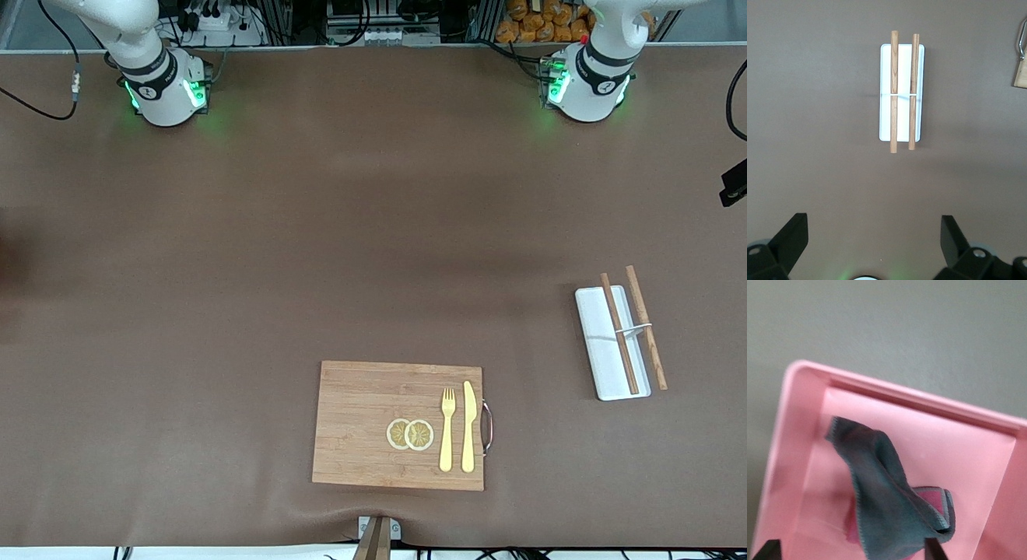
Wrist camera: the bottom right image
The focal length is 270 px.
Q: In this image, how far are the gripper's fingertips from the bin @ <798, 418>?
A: 12.6 cm
